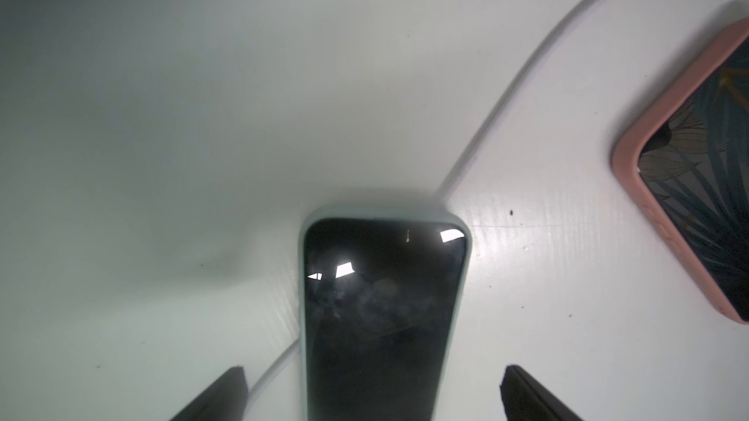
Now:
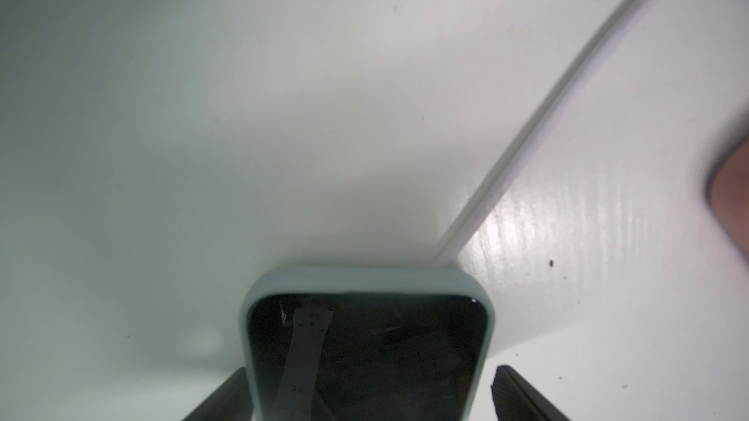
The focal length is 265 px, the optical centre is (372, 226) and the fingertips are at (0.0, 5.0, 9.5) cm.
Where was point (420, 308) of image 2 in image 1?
[423, 234]
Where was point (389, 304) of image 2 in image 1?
[402, 230]
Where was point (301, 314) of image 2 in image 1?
[337, 238]
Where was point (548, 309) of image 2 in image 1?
[511, 248]
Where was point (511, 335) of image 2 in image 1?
[485, 269]
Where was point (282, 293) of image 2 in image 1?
[330, 218]
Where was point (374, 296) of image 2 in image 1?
[390, 223]
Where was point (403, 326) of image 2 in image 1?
[409, 248]
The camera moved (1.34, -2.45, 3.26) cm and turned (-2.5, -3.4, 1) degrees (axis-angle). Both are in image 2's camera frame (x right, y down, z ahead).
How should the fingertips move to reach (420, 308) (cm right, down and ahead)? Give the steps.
In image 1: (423, 234)
Lens distortion: small
With the camera's turn undone = (423, 234) rotated by (2.5, 3.4, -1) degrees = (440, 221)
Shift in y = 221 - 308 = -87 px
Pixels from centre = 221 - 226 = -5 px
Depth = (focal length * move down - pixels from centre * move ahead) / shift = (265 * (-2.45) - (-5) * 3.26) / (-87) = (-649.25 - (-16.3)) / (-87) = -632.95 / (-87) = 7.3 cm
Right of the camera: about 1.3 cm
Down from the camera: about 2.1 cm
Offset = (right, down, depth) - fingertips = (1.3, 2.1, 7.3) - (0.0, 5.0, 9.5) = (1.3, -2.9, -2.2) cm
Between the fingers? no
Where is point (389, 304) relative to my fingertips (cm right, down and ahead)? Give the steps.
In image 1: (402, 230)
Lens distortion: small
With the camera's turn undone = (402, 230) rotated by (2.5, 3.4, -1) degrees = (418, 218)
Shift in y = 218 - 304 = -86 px
Pixels from centre = 218 - 226 = -8 px
Depth = (focal length * move down - pixels from centre * move ahead) / shift = (265 * (-2.45) - (-8) * 3.26) / (-86) = (-649.25 - (-26.08)) / (-86) = -623.17 / (-86) = 7.2 cm
Right of the camera = (x - centre x) * depth / focal length = (389 - 372) * 7.2 / 265 = 0.5 cm
Down from the camera = (y - centre y) * depth / focal length = (304 - 226) * 7.2 / 265 = 2.1 cm
Offset = (right, down, depth) - fingertips = (0.5, 2.1, 7.2) - (0.0, 5.0, 9.5) = (0.5, -2.9, -2.3) cm
Between the fingers? no
